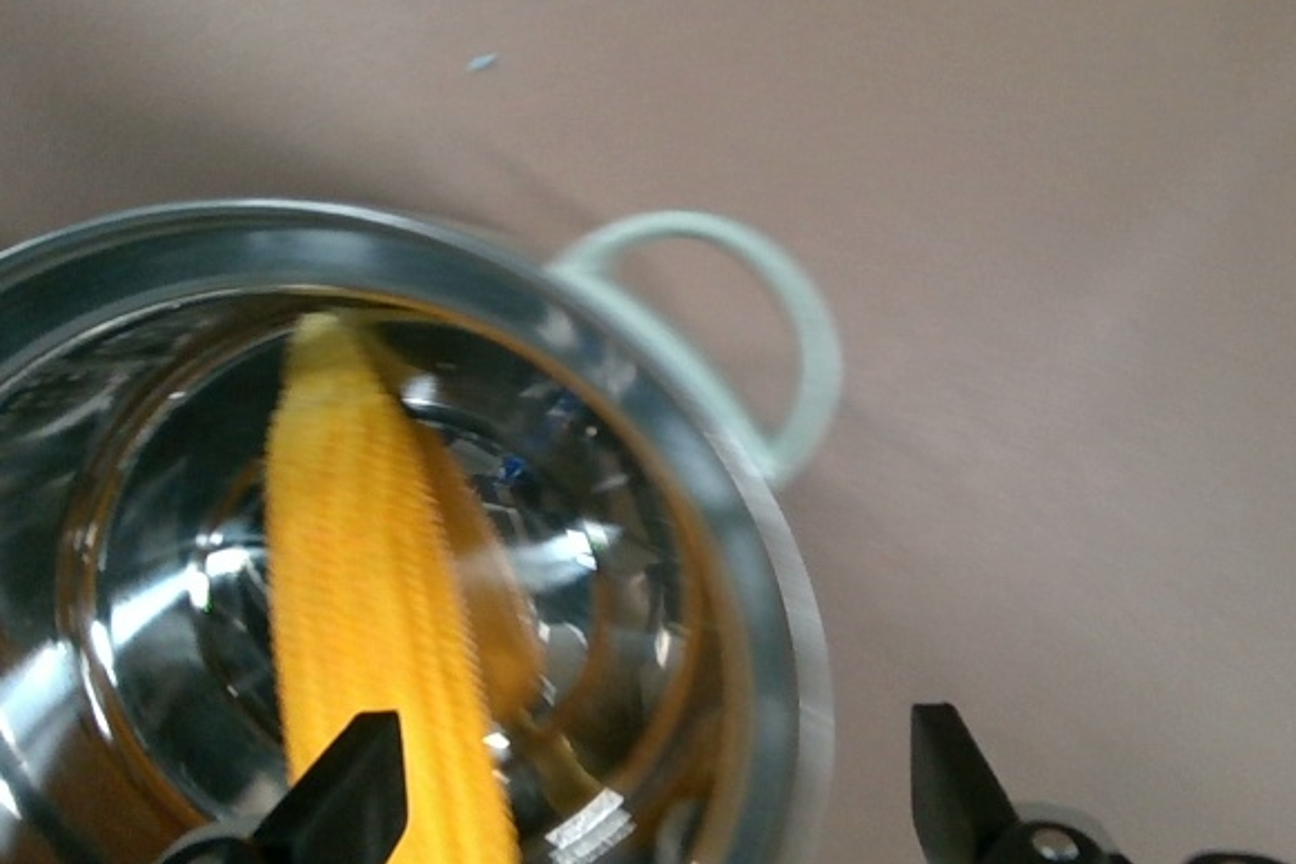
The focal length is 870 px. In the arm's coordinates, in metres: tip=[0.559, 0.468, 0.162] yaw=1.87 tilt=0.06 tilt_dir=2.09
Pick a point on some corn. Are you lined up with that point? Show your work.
Corn: pixel (368, 613)
Spot straight below the gripper: (660, 554)
Error right in the image ≈ -0.075 m
Error up in the image ≈ 0.001 m
Image right, in the arm's axes = (cos(yaw), sin(yaw)) = (cos(1.87), sin(1.87)) = (-0.295, 0.956)
Image up, in the arm's axes = (-sin(yaw), cos(yaw)) = (-0.956, -0.295)
Move = error right · image right + error up · image up = -0.075 · (-0.295, 0.956) + 0.001 · (-0.956, -0.295) = (0.021, -0.072) m
Target = tip + move = (0.559, 0.468) + (0.021, -0.072) = (0.580, 0.396) m
Length of the move = √(0.021² + (-0.072)²) = 0.075 m
Lined up (within 0.02 m)? 0.075 ≥ 0.02, so no
